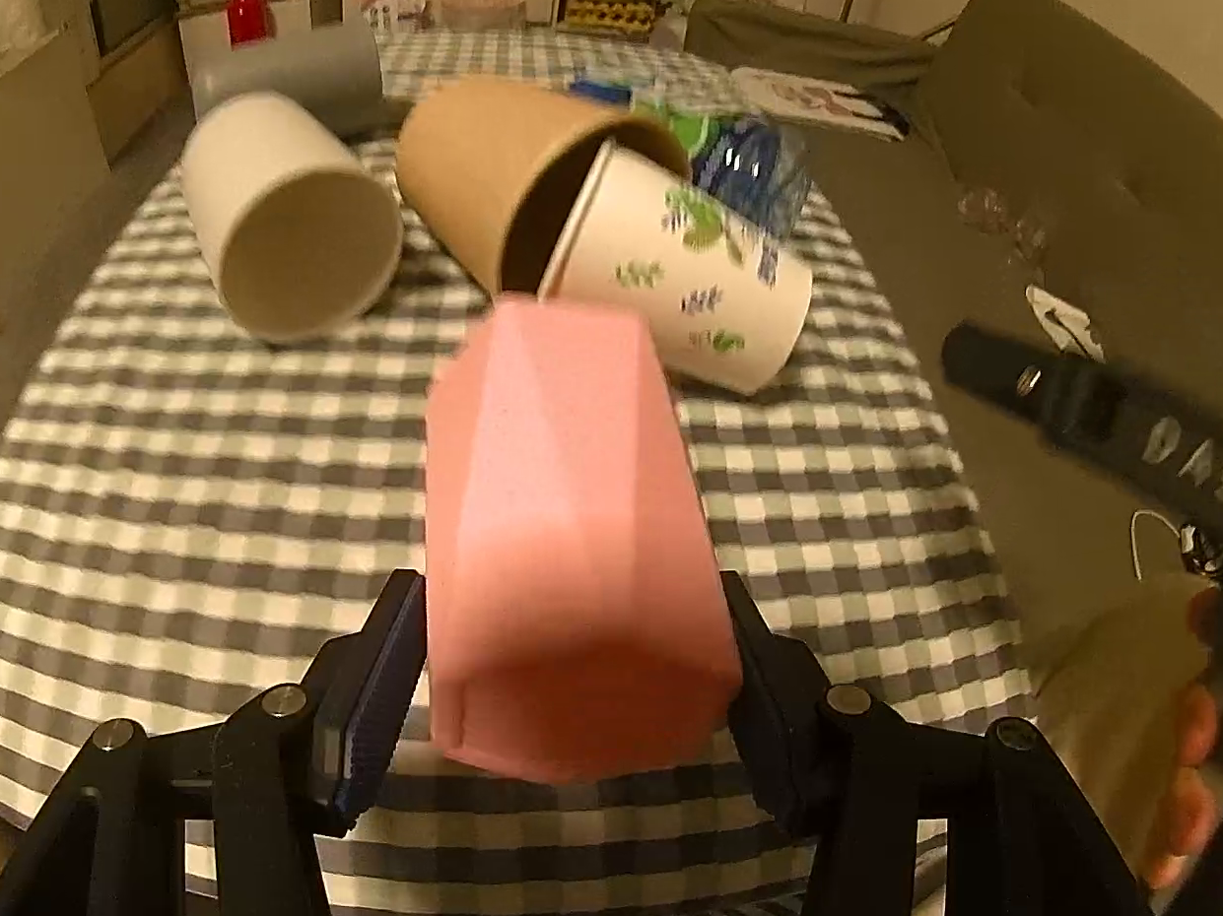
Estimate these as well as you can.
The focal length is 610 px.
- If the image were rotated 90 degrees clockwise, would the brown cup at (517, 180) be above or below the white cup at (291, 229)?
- below
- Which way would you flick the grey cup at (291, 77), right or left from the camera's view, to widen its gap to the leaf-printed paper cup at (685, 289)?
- left
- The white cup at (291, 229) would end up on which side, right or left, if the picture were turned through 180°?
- right
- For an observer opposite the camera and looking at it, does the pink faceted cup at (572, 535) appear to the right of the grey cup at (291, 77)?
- no
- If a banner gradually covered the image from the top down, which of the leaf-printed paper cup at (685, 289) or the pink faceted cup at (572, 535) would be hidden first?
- the leaf-printed paper cup
